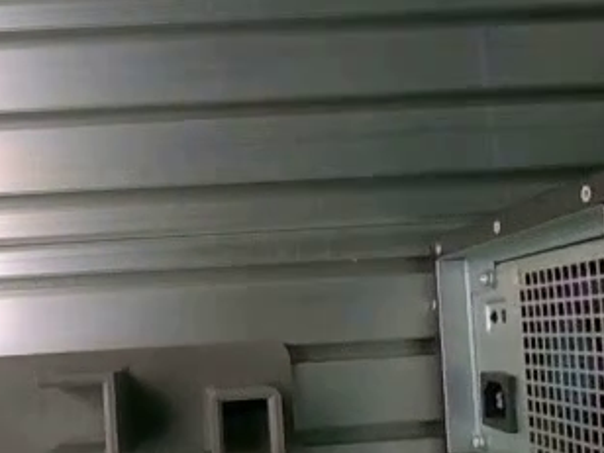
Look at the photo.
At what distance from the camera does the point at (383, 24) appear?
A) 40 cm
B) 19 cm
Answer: A
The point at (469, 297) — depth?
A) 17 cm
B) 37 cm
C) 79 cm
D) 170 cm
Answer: B
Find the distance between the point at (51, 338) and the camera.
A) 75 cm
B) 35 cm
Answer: B
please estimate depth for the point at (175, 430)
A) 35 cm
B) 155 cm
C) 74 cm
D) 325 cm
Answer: A
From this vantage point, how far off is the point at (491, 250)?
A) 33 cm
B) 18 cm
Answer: A
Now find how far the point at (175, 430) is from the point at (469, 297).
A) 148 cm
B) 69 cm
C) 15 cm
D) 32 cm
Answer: C
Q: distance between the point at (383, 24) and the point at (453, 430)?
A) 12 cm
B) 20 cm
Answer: B
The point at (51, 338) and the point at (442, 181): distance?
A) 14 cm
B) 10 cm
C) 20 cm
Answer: C
